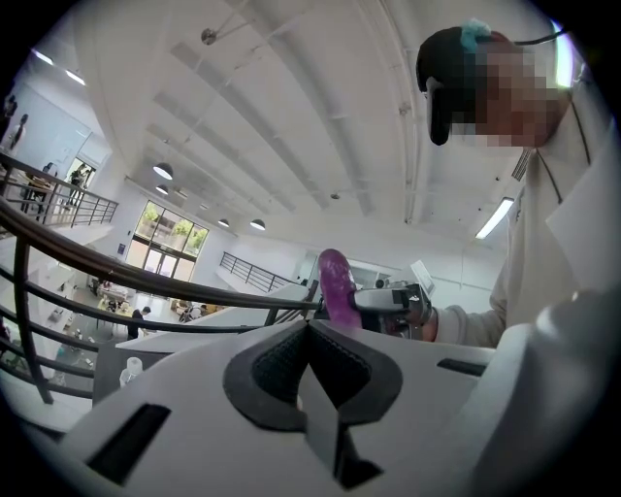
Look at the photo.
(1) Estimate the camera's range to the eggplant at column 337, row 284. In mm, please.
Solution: 179 millimeters
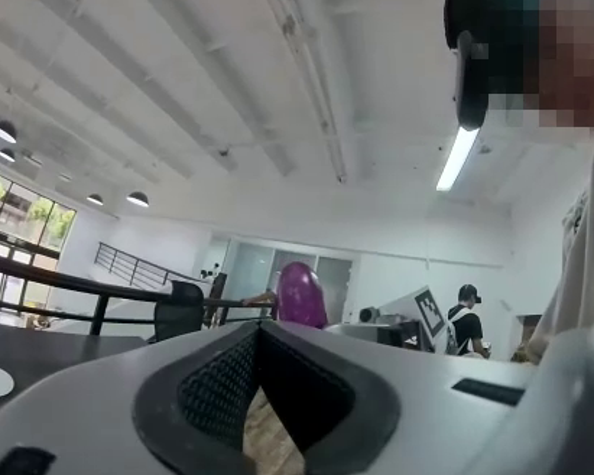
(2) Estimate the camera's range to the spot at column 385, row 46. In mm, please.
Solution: 1595 millimeters
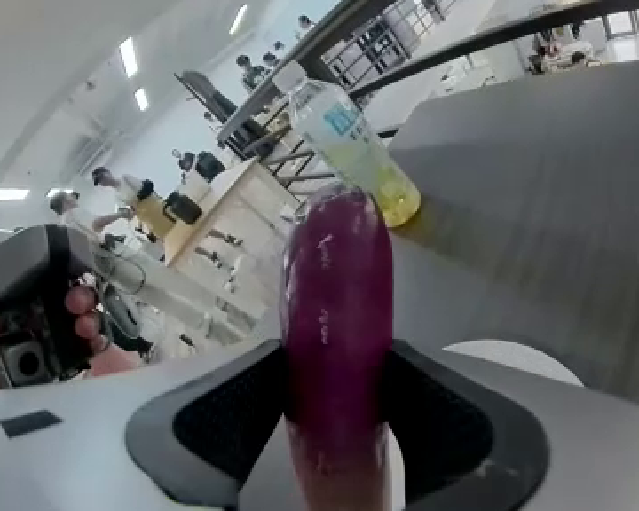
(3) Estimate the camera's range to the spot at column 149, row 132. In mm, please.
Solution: 5390 millimeters
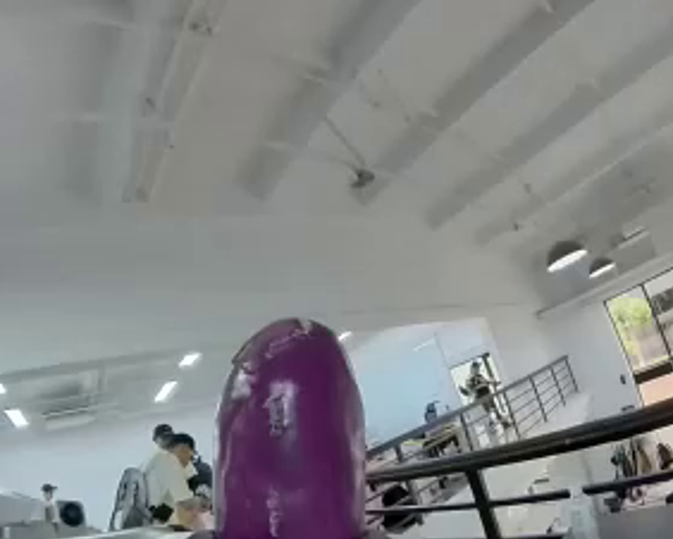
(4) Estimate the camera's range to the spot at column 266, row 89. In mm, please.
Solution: 2596 millimeters
